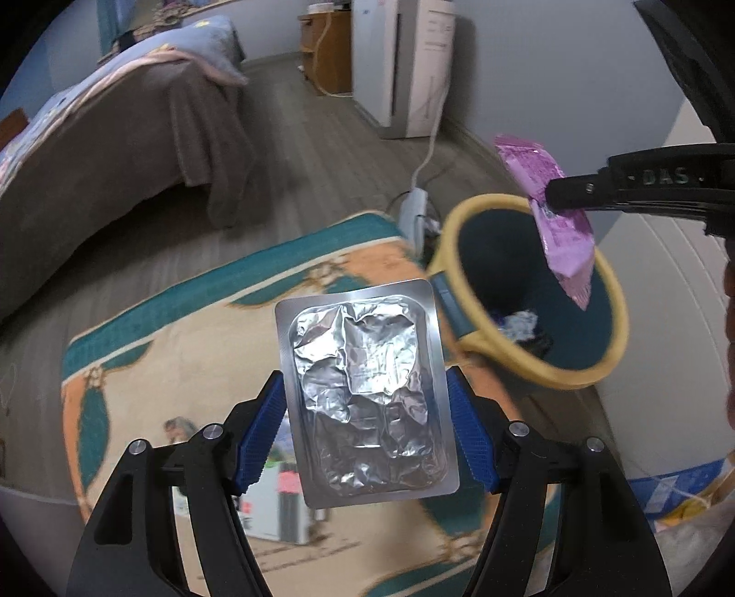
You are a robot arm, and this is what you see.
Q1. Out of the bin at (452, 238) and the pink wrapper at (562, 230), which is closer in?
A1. pink wrapper

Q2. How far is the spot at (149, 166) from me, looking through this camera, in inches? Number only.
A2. 18.1

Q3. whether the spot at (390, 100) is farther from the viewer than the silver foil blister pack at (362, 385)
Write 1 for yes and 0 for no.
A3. 1

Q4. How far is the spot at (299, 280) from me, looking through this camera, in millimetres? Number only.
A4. 284

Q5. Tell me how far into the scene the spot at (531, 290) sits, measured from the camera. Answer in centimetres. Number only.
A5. 41.9

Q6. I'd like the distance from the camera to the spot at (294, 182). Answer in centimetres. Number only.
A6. 75.6

